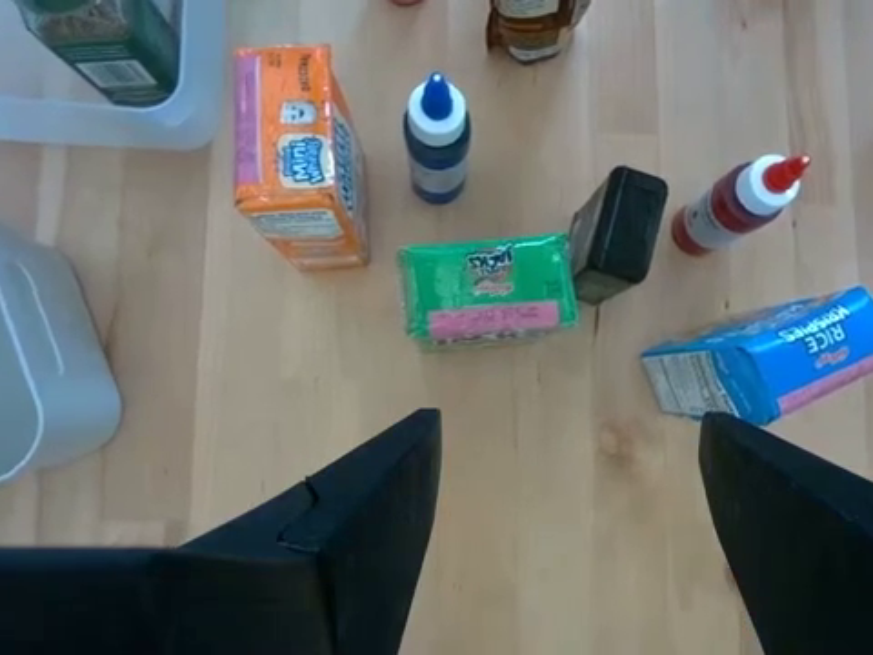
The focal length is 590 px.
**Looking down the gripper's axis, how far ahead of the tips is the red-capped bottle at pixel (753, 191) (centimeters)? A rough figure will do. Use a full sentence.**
Only counting the approach direction, the red-capped bottle at pixel (753, 191) is forward of the fingertip plane by 21 centimeters.

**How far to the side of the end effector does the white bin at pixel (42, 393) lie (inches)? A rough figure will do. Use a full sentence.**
Lining my fingers up with the white bin at pixel (42, 393) takes a sideways move of 9 inches left.

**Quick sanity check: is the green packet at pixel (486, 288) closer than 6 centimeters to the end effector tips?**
no

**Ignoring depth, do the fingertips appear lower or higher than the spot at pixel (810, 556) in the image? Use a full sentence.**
The fingertips are higher in the image.

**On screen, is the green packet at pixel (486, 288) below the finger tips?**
No.

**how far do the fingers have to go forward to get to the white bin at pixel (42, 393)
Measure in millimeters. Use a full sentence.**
The approach depth from the fingertips to the white bin at pixel (42, 393) is about 138 millimeters.

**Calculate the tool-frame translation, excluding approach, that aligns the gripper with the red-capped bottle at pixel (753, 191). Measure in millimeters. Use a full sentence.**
Aligning the claw with the red-capped bottle at pixel (753, 191) in the end effector's frame takes 109 millimeters right and 22 millimeters up.

